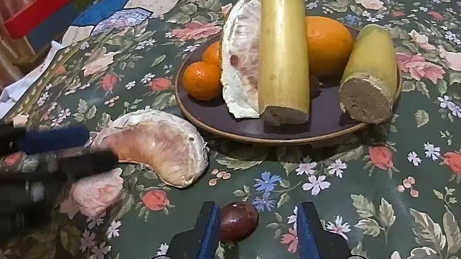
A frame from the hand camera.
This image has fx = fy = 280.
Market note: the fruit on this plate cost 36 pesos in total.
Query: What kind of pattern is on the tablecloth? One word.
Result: Floral
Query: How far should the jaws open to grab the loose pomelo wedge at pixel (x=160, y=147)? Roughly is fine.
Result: About 4 cm.
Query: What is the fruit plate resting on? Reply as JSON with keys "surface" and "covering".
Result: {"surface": "table", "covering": "dark green tablecloth"}
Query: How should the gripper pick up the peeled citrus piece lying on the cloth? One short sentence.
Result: Grip it gently so the soft flesh doesn't get crushed.
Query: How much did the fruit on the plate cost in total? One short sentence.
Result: The fruit cost 36 pesos in total.
